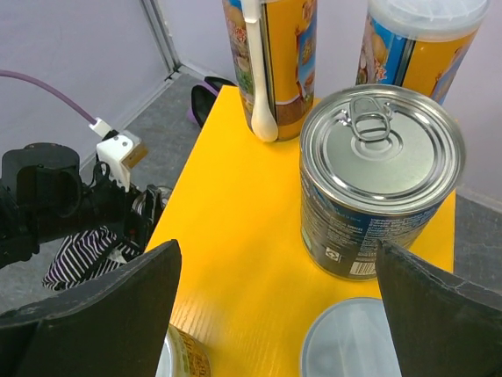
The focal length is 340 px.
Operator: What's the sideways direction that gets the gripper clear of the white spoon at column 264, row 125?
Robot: Right.
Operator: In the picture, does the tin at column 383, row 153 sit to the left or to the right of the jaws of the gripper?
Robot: Right.
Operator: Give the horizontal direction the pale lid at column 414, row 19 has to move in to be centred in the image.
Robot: Left.
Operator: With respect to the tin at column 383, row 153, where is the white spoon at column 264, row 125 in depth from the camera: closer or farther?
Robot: Farther.
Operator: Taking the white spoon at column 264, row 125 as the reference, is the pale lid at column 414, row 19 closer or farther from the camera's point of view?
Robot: Closer.
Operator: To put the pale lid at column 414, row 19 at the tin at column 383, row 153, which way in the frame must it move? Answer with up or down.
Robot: Down.
